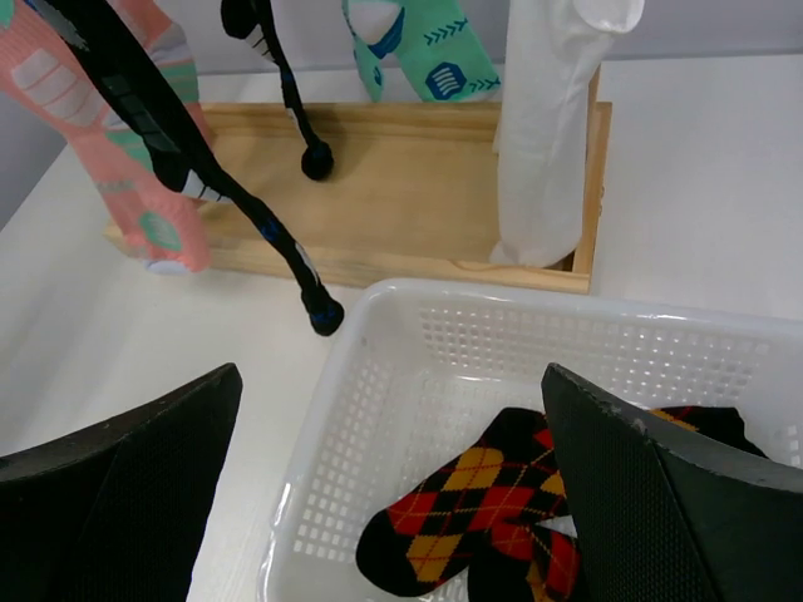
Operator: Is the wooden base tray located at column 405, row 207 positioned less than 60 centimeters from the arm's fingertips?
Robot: Yes.
